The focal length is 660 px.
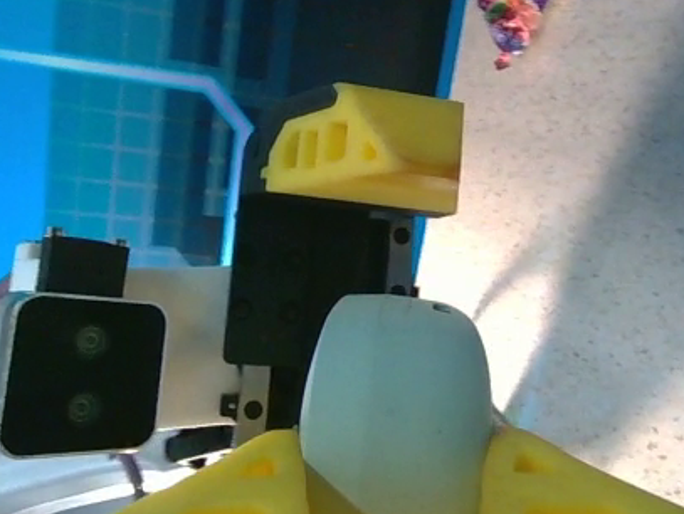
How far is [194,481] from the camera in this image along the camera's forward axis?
0.08 meters

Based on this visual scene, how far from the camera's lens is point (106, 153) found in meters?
0.71

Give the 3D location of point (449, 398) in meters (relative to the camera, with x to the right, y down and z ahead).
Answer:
(0.014, 0.018, 0.085)

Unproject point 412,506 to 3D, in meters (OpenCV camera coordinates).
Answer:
(0.009, 0.030, 0.081)

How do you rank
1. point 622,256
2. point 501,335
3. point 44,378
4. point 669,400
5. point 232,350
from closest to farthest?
point 44,378 < point 232,350 < point 669,400 < point 622,256 < point 501,335

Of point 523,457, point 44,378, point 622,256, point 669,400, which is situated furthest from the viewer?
point 622,256

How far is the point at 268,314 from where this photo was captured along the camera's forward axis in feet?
0.67

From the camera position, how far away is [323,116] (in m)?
0.16

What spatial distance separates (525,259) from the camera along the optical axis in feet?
1.72

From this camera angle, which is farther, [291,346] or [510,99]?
[510,99]

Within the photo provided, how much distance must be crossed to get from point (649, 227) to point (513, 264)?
16.4 centimetres

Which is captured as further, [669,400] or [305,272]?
[669,400]

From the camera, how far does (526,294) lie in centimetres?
51.8

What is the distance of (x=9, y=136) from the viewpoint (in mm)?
684

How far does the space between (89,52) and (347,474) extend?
690 millimetres

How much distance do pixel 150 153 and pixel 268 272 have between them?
55.7cm

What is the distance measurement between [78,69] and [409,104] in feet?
2.03

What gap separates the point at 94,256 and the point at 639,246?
0.32 metres

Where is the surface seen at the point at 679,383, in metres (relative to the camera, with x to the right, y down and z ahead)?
(0.187, 0.070, 0.353)

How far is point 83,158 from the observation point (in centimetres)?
70.5

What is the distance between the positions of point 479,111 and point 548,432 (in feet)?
1.02

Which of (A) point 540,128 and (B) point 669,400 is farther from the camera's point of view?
(A) point 540,128

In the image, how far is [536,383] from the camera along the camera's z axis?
19.46 inches
